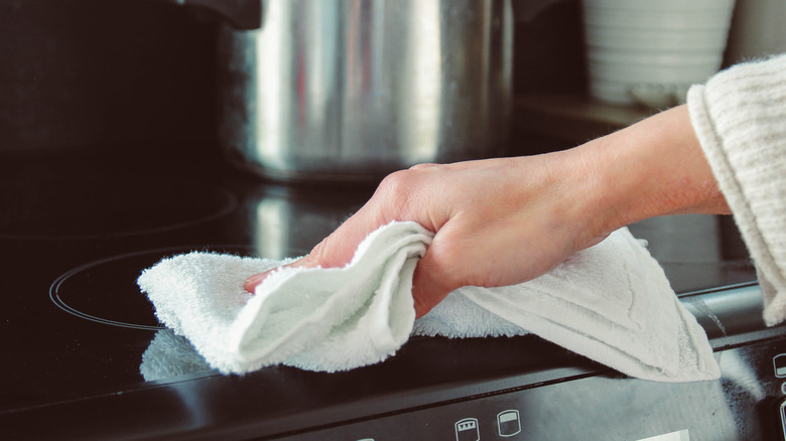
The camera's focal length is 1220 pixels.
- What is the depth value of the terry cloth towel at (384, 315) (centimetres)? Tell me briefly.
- The depth of the terry cloth towel at (384, 315) is 56.6 cm.
